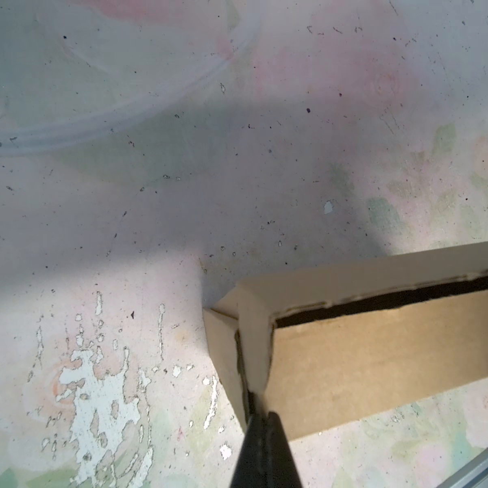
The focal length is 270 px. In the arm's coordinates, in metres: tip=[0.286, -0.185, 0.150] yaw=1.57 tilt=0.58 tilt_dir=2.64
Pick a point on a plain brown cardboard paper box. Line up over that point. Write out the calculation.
Plain brown cardboard paper box: at (350, 339)
Where the gripper would land: (249, 407)
Error right in the image ≈ 0.035 m
Error up in the image ≈ 0.025 m
Image right, in the arm's axes = (cos(yaw), sin(yaw)) = (cos(1.57), sin(1.57)) = (0.001, 1.000)
Image up, in the arm's axes = (-sin(yaw), cos(yaw)) = (-1.000, 0.001)
Move = error right * image right + error up * image up = 0.035 * (0.001, 1.000) + 0.025 * (-1.000, 0.001) = (-0.025, 0.035) m
New position = tip + move = (0.286, -0.185) + (-0.025, 0.035) = (0.261, -0.150) m
Distance to move = sqrt((-0.025)^2 + 0.035^2) = 0.043 m
Lined up to begin with (within 0.02 m)? 0.043 >= 0.02, so no
